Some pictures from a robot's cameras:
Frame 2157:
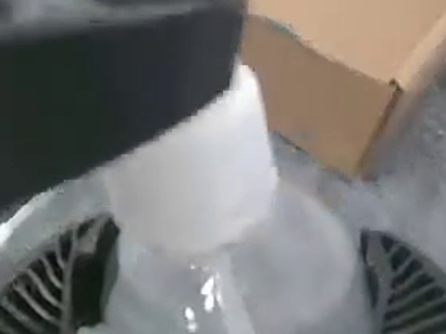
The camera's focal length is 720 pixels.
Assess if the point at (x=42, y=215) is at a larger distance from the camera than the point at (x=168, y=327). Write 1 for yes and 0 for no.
1

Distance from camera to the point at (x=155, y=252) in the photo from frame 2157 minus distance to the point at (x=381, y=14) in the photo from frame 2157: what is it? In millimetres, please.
-197mm.

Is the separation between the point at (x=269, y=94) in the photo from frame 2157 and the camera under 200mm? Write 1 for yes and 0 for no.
0

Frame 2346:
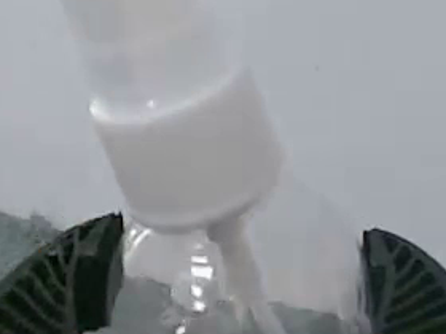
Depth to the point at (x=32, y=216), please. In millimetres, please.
630mm.

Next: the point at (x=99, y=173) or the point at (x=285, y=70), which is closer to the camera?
The point at (x=285, y=70).

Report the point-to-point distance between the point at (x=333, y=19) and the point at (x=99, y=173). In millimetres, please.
237mm.

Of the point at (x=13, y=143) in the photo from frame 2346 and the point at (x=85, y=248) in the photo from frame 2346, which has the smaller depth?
The point at (x=85, y=248) in the photo from frame 2346.

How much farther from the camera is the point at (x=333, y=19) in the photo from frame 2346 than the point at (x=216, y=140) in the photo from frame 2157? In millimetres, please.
346mm.

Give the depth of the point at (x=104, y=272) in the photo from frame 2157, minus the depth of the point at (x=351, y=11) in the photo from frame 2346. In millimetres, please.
-321mm.

